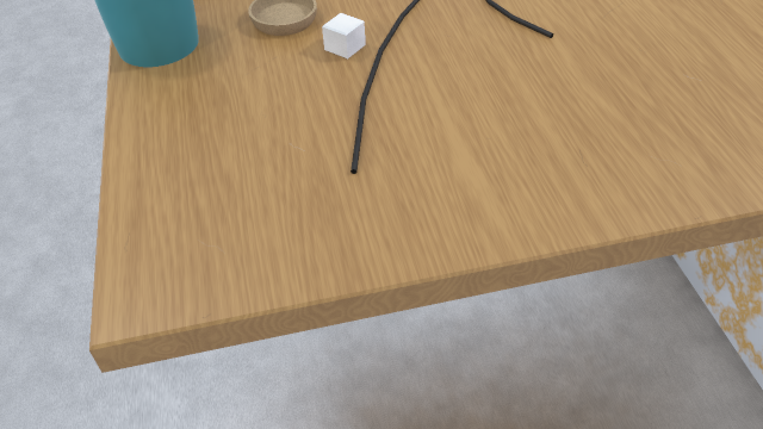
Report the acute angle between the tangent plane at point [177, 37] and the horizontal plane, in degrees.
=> ~85 degrees
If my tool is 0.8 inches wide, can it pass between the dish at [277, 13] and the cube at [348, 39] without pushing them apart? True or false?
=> true
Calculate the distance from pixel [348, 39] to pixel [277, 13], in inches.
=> ~4.4 inches
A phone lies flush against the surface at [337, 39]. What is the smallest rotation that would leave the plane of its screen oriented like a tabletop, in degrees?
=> ~89 degrees
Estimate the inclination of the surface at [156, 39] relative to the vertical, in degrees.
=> ~5 degrees
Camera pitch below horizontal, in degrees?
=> ~46 degrees
